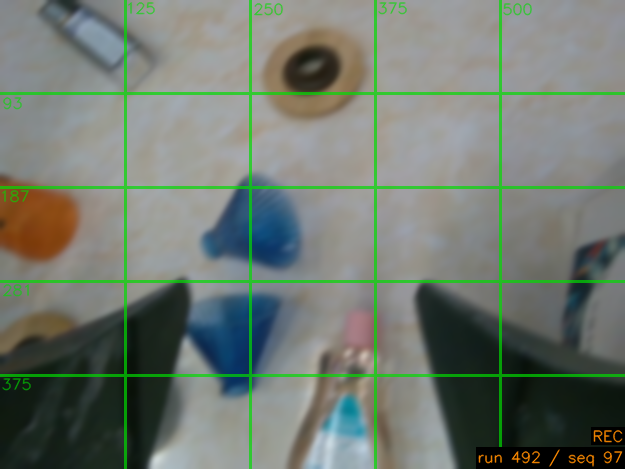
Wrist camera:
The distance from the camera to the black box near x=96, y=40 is 495 millimeters.
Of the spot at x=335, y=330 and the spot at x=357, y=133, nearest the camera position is the spot at x=335, y=330.
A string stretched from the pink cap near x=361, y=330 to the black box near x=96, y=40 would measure 497 millimeters.
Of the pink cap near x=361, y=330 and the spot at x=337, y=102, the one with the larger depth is the spot at x=337, y=102.
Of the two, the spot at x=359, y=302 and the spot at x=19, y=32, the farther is the spot at x=19, y=32.
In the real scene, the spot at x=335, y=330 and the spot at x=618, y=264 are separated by 243 millimeters, point to point.
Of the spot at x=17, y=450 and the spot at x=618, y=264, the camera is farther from the spot at x=618, y=264.
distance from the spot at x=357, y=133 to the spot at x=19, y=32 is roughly 574 millimeters
